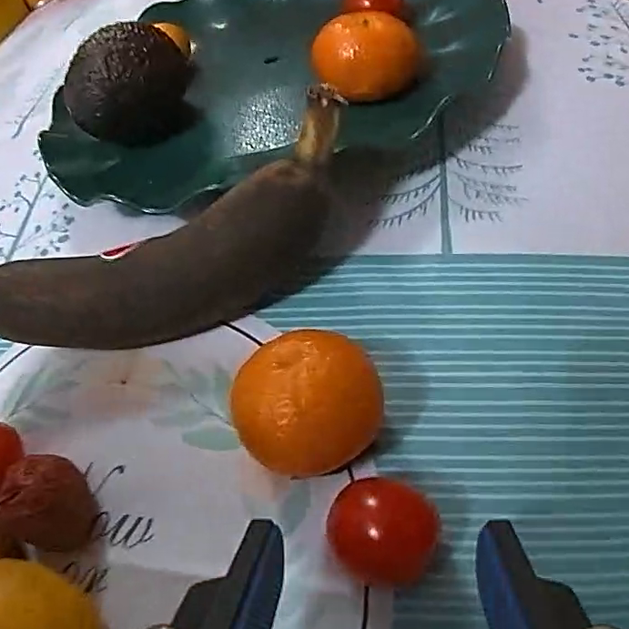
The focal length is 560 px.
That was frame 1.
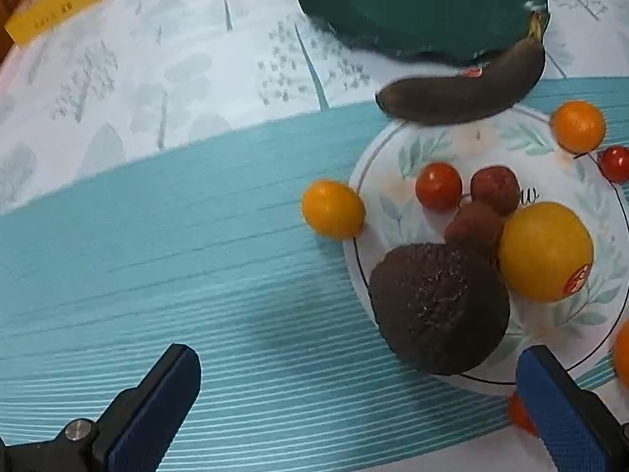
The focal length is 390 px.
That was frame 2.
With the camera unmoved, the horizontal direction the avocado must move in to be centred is left.
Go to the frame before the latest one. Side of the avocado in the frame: left.
